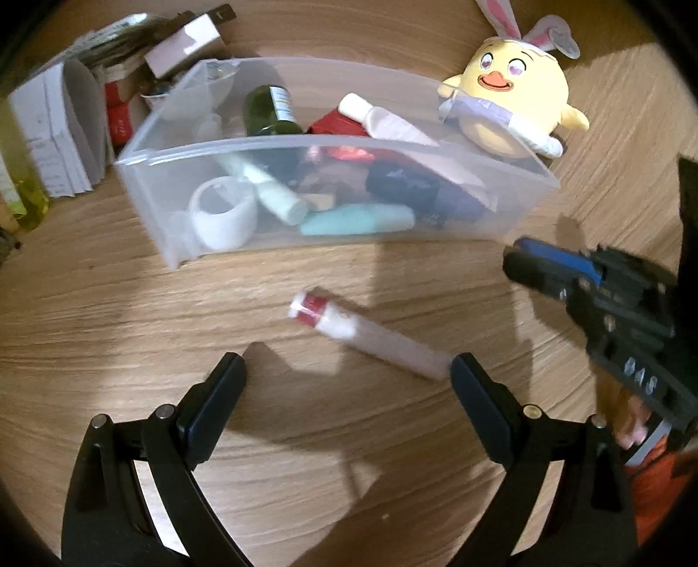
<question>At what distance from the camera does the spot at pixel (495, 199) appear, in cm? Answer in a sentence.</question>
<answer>In camera coordinates, the spot at pixel (495, 199) has a depth of 14.7 cm.</answer>
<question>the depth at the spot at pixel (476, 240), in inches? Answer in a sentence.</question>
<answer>Relative to the camera, the spot at pixel (476, 240) sits at a depth of 7.6 in.</answer>
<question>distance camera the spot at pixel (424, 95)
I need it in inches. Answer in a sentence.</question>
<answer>The spot at pixel (424, 95) appears at a camera distance of 8.5 in.</answer>
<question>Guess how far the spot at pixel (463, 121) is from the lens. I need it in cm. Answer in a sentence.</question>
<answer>The camera is separated from the spot at pixel (463, 121) by 22.2 cm.</answer>
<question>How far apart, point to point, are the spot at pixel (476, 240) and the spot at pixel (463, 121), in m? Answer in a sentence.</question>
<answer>The Euclidean distance from the spot at pixel (476, 240) to the spot at pixel (463, 121) measures 0.137 m.</answer>
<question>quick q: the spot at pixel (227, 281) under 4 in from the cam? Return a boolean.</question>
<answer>False</answer>
